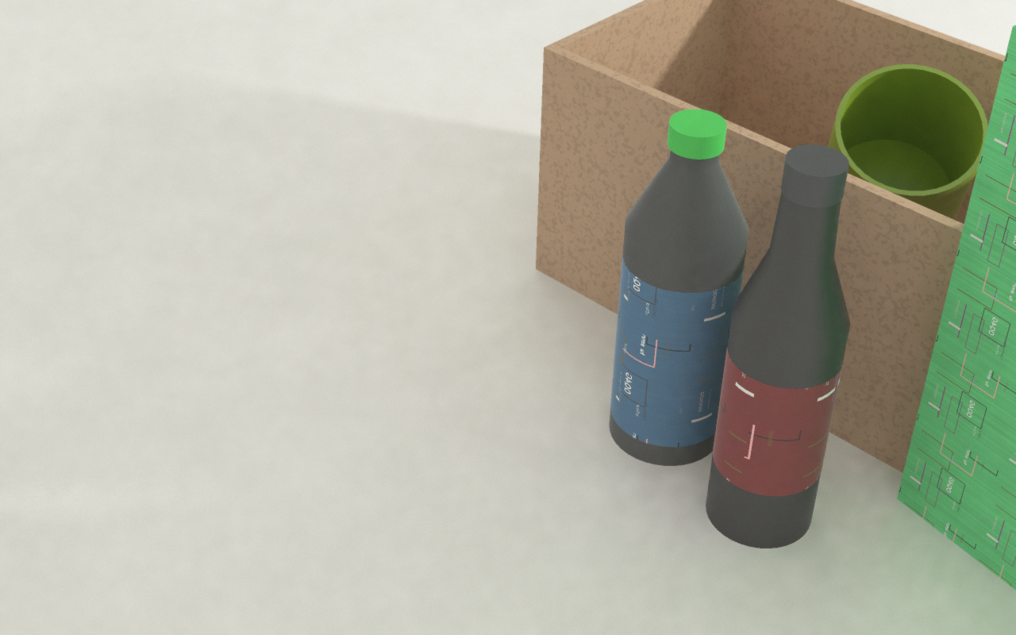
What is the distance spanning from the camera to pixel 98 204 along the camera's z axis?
108.0cm

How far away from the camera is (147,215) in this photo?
1070 mm

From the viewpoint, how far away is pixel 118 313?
974mm

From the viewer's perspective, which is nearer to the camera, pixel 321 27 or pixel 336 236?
pixel 336 236

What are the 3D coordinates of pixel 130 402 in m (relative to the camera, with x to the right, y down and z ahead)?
(-0.232, 0.052, 0.903)

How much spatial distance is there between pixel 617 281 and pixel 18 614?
1.394ft

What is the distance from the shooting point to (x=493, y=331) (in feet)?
3.171

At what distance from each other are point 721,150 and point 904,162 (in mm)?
222

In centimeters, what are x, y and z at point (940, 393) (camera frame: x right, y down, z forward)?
(23.2, 4.1, 78.7)

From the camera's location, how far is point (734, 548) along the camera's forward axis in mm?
813

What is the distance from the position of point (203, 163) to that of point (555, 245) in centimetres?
30.5

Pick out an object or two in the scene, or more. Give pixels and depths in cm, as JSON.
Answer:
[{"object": "bottle", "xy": [783, 364], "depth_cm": 73.6}]

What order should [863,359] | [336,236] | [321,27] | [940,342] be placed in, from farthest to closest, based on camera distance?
[321,27], [336,236], [863,359], [940,342]

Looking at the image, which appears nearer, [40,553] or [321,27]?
[40,553]

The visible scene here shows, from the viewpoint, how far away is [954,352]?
0.768 meters

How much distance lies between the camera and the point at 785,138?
106.8 centimetres

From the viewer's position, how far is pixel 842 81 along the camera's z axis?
101.1cm

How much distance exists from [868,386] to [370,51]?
608 mm
